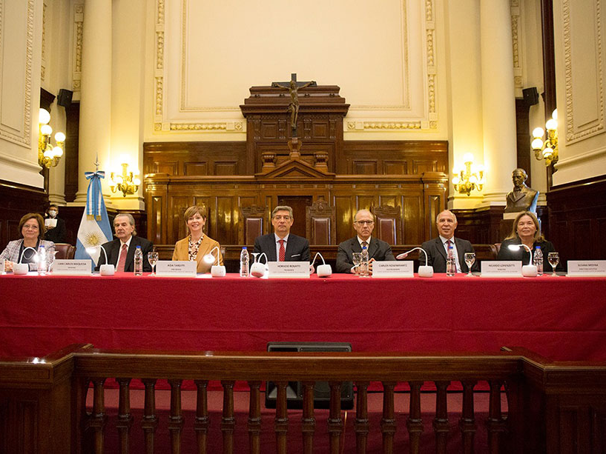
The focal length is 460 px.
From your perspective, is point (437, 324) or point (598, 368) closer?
point (598, 368)

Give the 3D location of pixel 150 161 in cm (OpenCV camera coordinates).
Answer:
(-354, -151, 1051)

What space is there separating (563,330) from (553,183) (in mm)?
3272

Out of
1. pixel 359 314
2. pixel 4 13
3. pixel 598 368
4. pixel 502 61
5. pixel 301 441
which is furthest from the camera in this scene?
pixel 502 61

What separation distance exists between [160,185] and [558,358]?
8259 mm

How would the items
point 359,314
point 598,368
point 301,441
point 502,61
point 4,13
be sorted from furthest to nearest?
1. point 502,61
2. point 4,13
3. point 359,314
4. point 301,441
5. point 598,368

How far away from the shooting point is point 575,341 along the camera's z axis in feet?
8.24

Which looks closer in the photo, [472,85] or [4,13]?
[4,13]

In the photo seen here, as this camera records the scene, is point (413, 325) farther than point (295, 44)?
No

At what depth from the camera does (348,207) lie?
30.8 ft

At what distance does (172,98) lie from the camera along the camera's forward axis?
10577 mm

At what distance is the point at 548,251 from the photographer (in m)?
3.80

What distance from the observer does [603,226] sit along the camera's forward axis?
14.4ft

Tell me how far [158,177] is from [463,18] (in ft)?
24.4

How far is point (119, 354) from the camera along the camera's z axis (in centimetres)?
146

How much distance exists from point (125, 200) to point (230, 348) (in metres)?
8.09

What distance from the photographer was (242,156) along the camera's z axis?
10.6m

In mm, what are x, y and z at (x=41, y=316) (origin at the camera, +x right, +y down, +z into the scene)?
(-1459, 501, 2518)

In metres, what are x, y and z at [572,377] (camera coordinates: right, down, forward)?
(0.77, 0.43, 1.34)

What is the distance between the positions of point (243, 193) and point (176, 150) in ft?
7.68

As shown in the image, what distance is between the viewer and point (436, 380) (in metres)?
1.46

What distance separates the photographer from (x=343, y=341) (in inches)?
98.0

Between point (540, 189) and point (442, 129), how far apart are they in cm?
252
